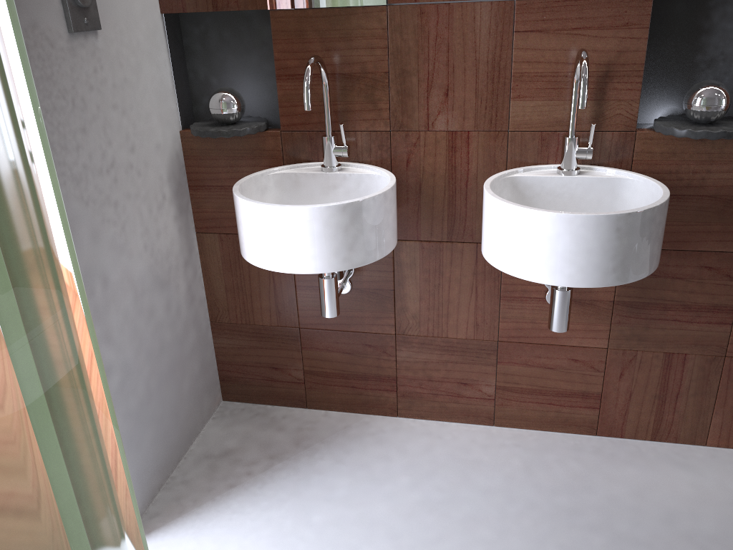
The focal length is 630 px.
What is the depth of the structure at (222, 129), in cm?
183.0
